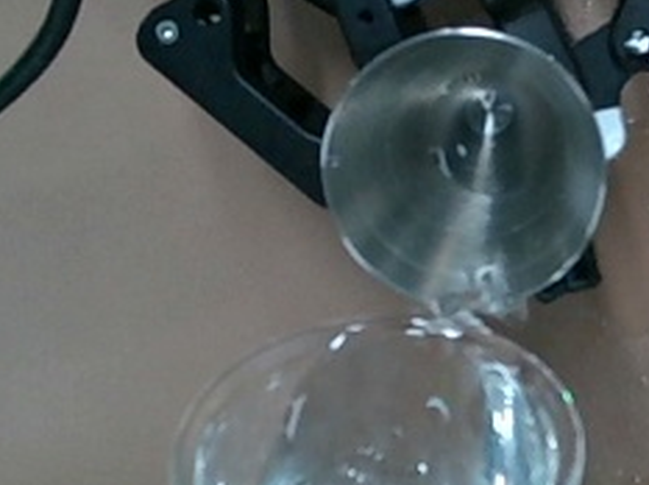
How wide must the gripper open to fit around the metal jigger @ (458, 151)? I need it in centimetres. 4.6 cm
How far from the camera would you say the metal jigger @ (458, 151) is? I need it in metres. The camera is 0.179 m from the metal jigger @ (458, 151).
